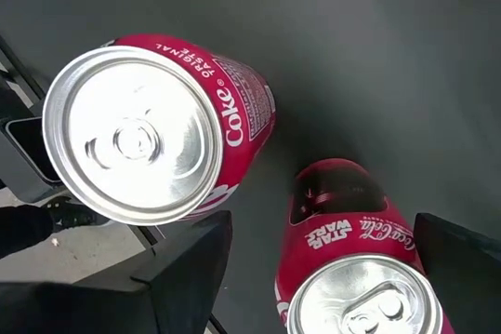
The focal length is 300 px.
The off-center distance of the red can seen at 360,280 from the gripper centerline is 1.2 centimeters right.
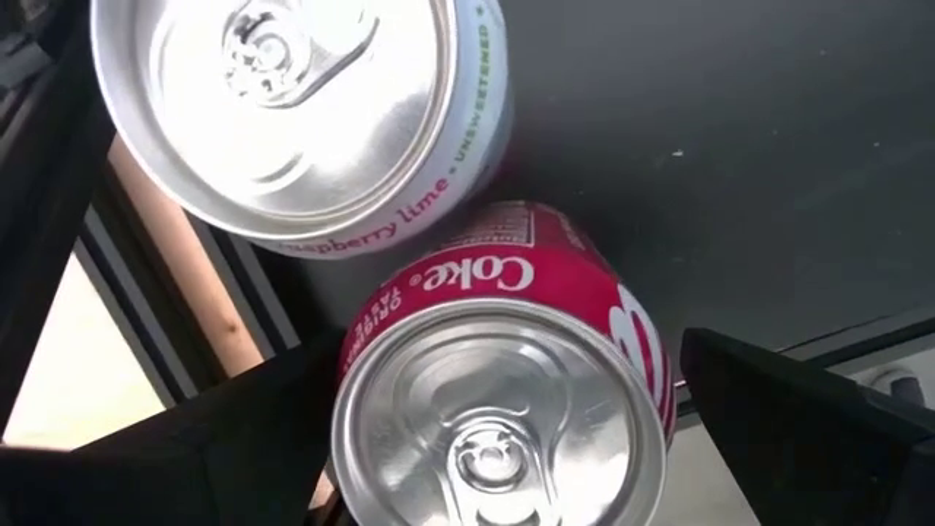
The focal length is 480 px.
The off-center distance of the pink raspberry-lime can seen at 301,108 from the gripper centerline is 3.5 centimeters left.
